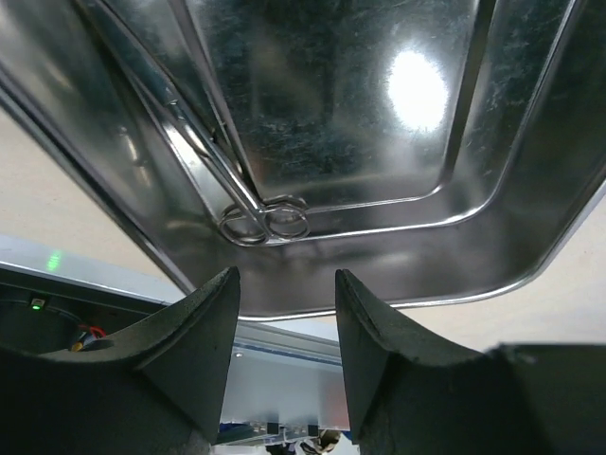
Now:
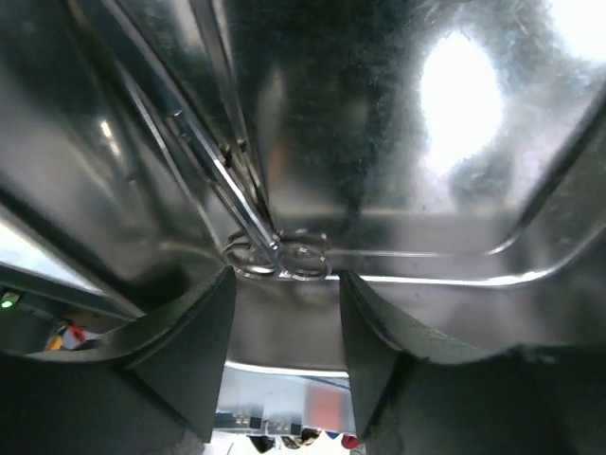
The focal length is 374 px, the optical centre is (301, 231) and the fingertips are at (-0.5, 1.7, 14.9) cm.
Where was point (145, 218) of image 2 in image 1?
[152, 200]
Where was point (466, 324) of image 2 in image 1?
[428, 261]
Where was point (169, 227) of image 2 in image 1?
[173, 207]
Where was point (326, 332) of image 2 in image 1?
[315, 286]
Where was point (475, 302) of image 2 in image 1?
[432, 239]
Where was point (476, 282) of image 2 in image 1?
[431, 223]
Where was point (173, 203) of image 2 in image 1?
[176, 183]
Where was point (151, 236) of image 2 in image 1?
[159, 216]
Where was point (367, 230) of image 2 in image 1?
[335, 188]
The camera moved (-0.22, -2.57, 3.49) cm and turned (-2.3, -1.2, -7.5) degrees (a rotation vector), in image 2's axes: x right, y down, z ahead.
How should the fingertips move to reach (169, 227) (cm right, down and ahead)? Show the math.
In image 1: (173, 207)
Lens distortion: small
Corrected for the turn = (173, 207) rotated by (2.3, 1.2, 7.5) degrees = (186, 176)
Parallax in y = 176 - 227 = -51 px
Pixels from centre = 176 - 231 = -55 px
Depth = (focal length × move down - pixels from centre × move ahead) / parallax = (374 × (-2.57) - (-55) × 3.49) / (-51) = (-961.18 - (-191.95)) / (-51) = -769.23 / (-51) = 15.1 cm
Right of the camera = (x - centre x) × depth / focal length = (169 - 301) × 15.1 / 374 = -5.3 cm
Down from the camera = (y - centre y) × depth / focal length = (227 - 231) × 15.1 / 374 = -0.2 cm
From the fingertips = (right, down, depth) - fingertips = (-5.3, -0.2, 15.1) - (-0.5, 1.7, 14.9) = (-4.8, -1.9, 0.2) cm
Would closing now pinch that exact spot? maybe
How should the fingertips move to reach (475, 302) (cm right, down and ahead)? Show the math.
In image 1: (432, 239)
Lens distortion: small
Corrected for the turn = (432, 239) rotated by (2.3, 1.2, 7.5) degrees = (440, 242)
Parallax in y = 242 - 302 = -60 px
Pixels from centre = 242 - 231 = 11 px
Depth = (focal length × move down - pixels from centre × move ahead) / parallax = (374 × (-2.57) - 11 × 3.49) / (-60) = (-961.18 - 38.39) / (-60) = -999.57 / (-60) = 16.7 cm
Right of the camera = (x - centre x) × depth / focal length = (475 - 301) × 16.7 / 374 = 7.8 cm
Down from the camera = (y - centre y) × depth / focal length = (302 - 231) × 16.7 / 374 = 3.2 cm
From the fingertips = (right, down, depth) - fingertips = (7.8, 3.2, 16.7) - (-0.5, 1.7, 14.9) = (8.3, 1.5, 1.8) cm
Would closing now pinch that exact spot? no
